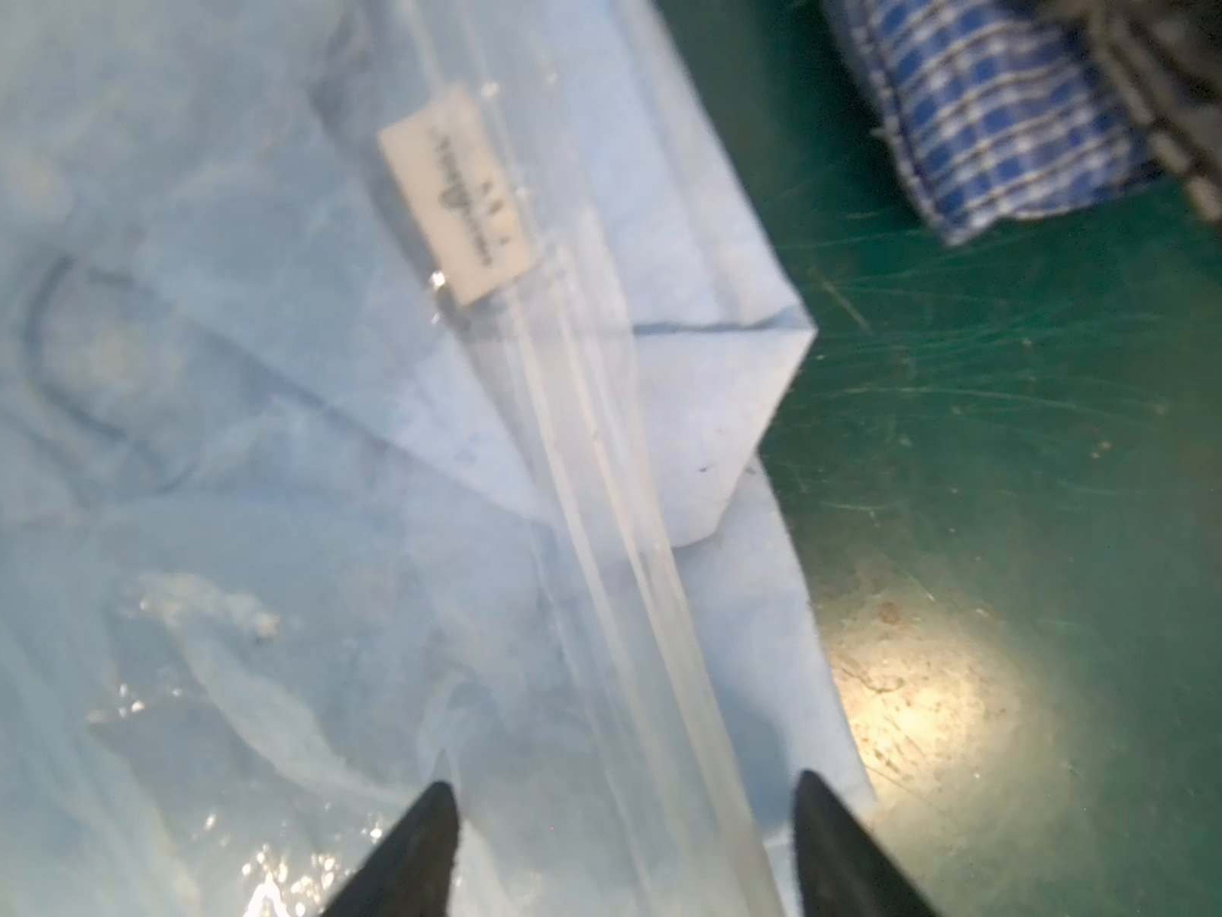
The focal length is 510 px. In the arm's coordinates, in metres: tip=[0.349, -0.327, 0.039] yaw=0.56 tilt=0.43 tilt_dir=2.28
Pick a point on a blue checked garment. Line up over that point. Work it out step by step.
Blue checked garment: pixel (1012, 131)
Where the gripper would land: (629, 698)
Offset right in the image ≈ 0.062 m
Offset up in the image ≈ 0.099 m
Image right, in the arm's axes = (cos(yaw), sin(yaw)) = (cos(0.56), sin(0.56)) = (0.847, 0.531)
Image up, in the arm's axes = (-sin(yaw), cos(yaw)) = (-0.531, 0.847)
Move = offset right × image right + offset up × image up = 0.062 × (0.847, 0.531) + 0.099 × (-0.531, 0.847) = (0.000, 0.117) m
Target = tip + move = (0.349, -0.327) + (0.000, 0.117) = (0.349, -0.210) m
Length of the move = √(0.000² + 0.117²) = 0.117 m
Already lined up (within 0.02 m)? 0.117 ≥ 0.02, so no
